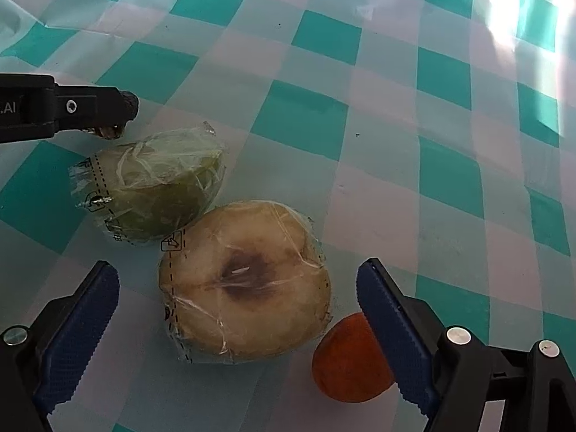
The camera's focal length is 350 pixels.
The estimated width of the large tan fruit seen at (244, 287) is 2.3 inches.
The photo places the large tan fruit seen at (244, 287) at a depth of 4.6 inches.
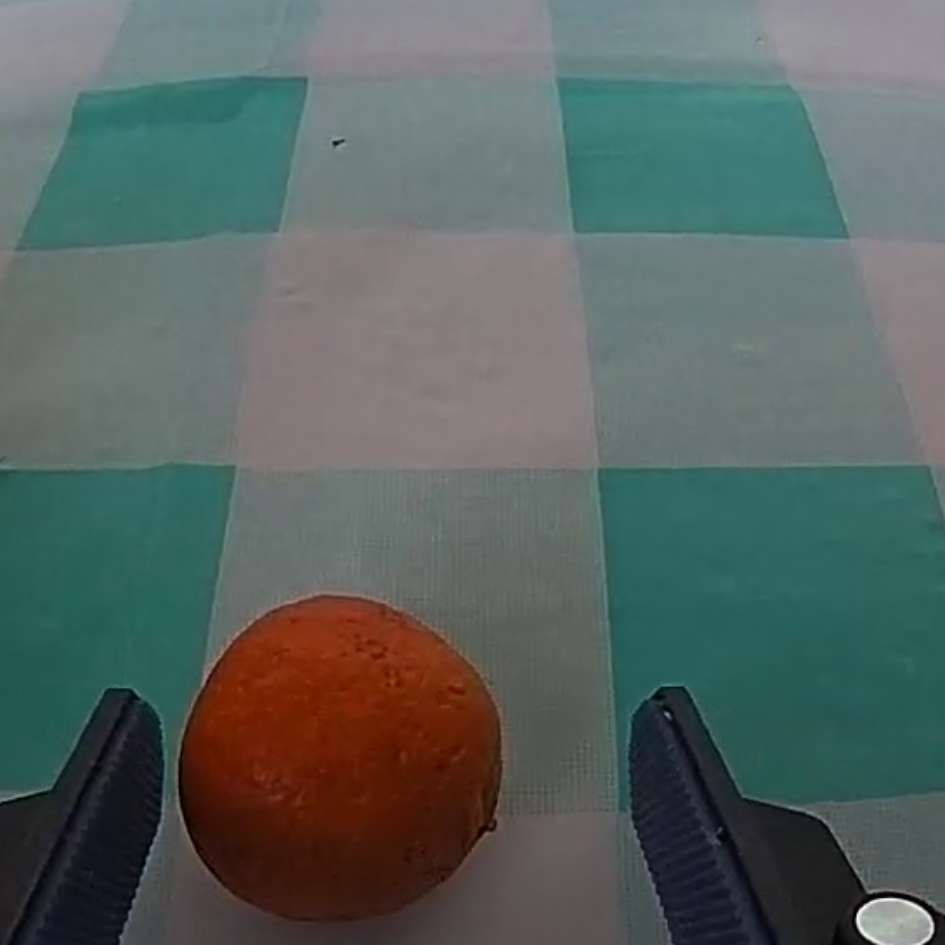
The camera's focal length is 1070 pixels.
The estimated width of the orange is 1.3 inches.
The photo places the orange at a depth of 4.0 inches.
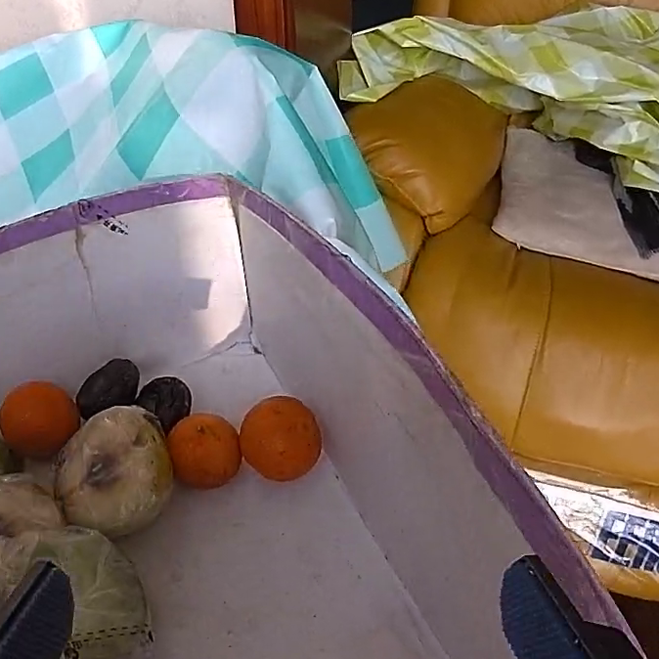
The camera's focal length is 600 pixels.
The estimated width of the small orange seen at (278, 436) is 1.6 inches.
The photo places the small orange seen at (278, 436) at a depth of 11.0 inches.
